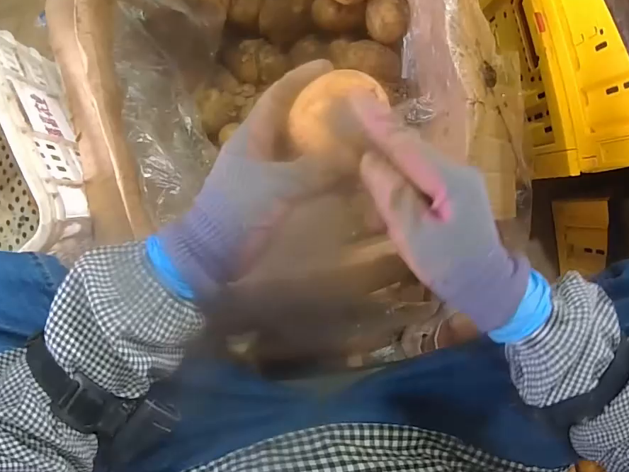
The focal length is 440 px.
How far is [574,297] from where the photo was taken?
0.833ft

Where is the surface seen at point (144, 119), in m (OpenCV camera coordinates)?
(-0.189, -0.126, 0.442)

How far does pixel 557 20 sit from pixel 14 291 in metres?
0.642

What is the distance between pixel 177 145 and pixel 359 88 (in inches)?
12.40

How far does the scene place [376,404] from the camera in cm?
39.8

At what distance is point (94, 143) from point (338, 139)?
1.157ft

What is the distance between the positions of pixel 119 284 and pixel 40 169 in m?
0.234

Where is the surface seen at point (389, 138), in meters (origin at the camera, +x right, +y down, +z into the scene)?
(0.044, -0.056, 0.246)

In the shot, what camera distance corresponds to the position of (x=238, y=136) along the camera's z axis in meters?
0.271

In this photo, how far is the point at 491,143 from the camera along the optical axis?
0.453 metres

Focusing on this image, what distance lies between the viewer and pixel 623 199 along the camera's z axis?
0.493m

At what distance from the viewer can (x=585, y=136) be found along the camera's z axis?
0.440 meters

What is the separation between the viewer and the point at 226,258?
0.253 meters

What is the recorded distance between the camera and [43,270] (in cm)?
31.4

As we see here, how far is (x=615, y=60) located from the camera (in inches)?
14.36

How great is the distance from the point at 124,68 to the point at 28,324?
1.024ft

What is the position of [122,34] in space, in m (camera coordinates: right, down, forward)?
(-0.228, -0.232, 0.436)
